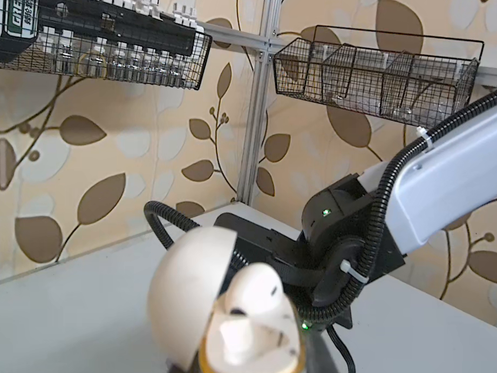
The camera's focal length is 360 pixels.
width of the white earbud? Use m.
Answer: 0.014
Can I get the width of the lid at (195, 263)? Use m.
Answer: 0.015
